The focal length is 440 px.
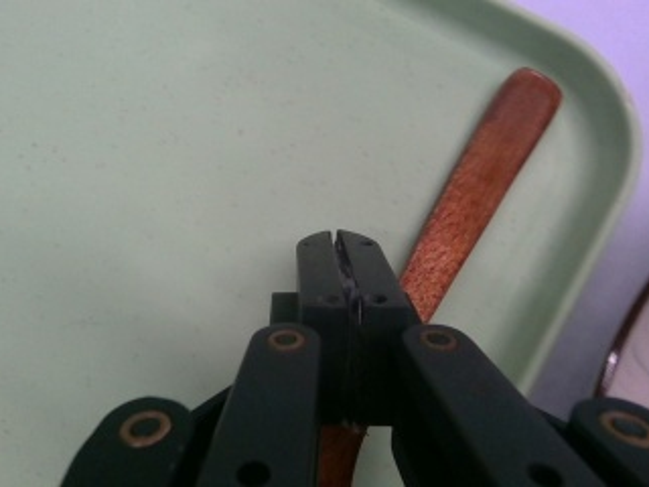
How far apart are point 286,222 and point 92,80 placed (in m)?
0.075

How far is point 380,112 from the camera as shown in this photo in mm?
128

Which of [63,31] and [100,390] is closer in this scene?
[100,390]

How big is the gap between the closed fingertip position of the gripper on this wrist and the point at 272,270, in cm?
1.6

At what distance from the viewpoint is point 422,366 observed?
60mm

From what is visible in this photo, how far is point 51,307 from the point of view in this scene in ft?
0.371

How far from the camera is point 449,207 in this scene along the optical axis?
11.7 centimetres

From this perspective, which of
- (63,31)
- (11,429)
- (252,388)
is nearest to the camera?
(252,388)

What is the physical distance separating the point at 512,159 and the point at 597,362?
5.7cm

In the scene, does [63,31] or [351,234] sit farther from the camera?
[63,31]

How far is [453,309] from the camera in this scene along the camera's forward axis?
0.378 feet

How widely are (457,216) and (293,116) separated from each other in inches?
2.11

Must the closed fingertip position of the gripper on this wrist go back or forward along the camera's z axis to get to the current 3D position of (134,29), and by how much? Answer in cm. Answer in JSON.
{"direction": "forward", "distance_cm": 2.0}

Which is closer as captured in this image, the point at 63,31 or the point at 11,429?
the point at 11,429

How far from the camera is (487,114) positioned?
0.415ft

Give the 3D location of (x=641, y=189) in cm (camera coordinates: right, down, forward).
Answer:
(8.9, -1.5, 12.8)

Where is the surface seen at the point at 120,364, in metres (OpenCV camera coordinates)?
(-0.052, 0.031, 0.110)

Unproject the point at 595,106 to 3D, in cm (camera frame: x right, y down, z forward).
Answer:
(7.3, -3.7, 12.4)

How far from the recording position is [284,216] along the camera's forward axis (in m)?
0.120

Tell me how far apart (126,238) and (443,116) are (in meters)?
0.095

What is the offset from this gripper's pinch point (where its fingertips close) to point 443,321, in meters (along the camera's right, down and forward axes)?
(0.028, 0.014, 0.002)

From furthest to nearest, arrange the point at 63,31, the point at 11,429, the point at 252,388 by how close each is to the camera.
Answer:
the point at 63,31 → the point at 11,429 → the point at 252,388

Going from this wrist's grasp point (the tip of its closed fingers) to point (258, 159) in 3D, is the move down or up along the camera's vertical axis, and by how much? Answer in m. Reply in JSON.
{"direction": "up", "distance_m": 0.030}

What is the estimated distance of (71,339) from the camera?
0.365ft

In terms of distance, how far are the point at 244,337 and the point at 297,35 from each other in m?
0.091

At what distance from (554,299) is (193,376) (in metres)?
0.090

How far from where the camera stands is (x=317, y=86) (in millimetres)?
129
